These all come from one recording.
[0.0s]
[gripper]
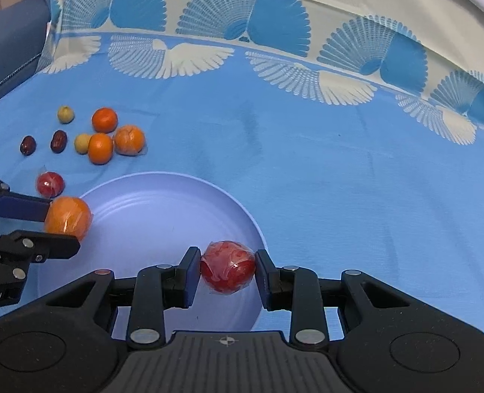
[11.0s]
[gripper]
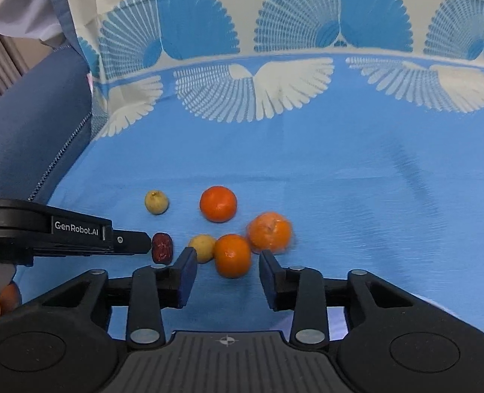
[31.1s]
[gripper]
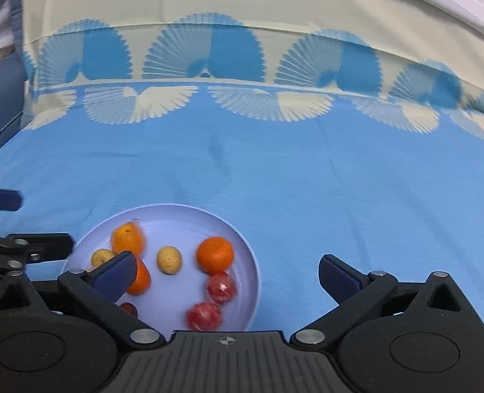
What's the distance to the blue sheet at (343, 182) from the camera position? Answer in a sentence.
The depth is 0.384 meters.
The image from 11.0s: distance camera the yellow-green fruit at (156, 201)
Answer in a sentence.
The yellow-green fruit at (156, 201) sits about 0.295 meters away.
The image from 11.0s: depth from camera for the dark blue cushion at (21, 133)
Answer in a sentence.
It's 0.311 meters away.
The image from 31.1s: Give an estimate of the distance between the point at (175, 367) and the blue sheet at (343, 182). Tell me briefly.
Straight line: 0.376 meters.
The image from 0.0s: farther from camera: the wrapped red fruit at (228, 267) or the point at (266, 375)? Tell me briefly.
Looks like the wrapped red fruit at (228, 267).
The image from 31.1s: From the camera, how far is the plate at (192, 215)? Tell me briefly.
About 0.308 meters.
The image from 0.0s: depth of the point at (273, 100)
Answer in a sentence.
It's roughly 0.431 meters from the lens.
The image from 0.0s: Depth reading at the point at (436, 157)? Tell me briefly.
About 0.399 meters.
